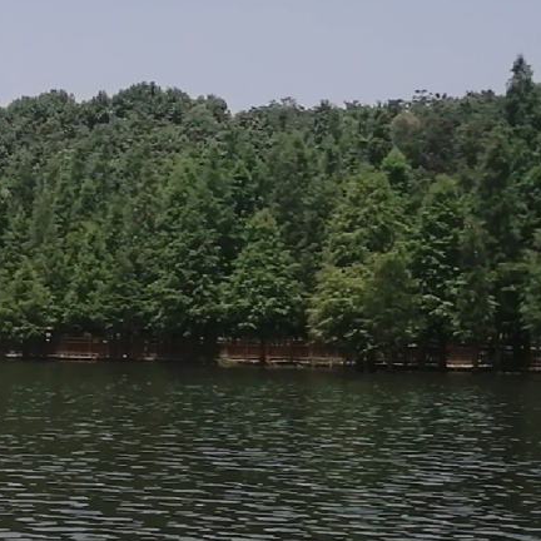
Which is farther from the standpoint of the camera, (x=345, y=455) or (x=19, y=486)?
(x=345, y=455)

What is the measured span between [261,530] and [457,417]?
113ft

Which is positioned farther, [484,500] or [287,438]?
[287,438]

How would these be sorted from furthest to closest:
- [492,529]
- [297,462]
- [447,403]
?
[447,403]
[297,462]
[492,529]

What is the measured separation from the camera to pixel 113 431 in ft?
186

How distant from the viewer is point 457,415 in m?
67.9

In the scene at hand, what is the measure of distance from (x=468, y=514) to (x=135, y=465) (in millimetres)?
12429

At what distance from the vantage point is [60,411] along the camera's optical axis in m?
67.4

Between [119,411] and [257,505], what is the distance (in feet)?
102

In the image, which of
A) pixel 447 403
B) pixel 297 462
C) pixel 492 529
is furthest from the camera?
pixel 447 403

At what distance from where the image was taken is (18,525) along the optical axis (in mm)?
33079

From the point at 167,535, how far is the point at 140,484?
8632mm

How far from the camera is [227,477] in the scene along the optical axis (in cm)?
4223

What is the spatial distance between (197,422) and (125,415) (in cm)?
486

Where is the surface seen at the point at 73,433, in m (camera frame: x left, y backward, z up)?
(7.15, -55.58, -5.93)

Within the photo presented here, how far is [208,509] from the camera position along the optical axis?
118 ft

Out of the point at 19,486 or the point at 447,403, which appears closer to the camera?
the point at 19,486

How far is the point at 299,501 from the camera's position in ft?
124

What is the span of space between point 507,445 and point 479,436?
347cm

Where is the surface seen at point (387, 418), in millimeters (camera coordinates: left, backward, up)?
(-4952, -65204, -6296)

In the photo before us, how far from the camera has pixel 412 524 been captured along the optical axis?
34.5 meters

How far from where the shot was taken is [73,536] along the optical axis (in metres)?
31.7

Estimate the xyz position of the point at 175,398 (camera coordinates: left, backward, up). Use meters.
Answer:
(4.75, -77.25, -6.47)
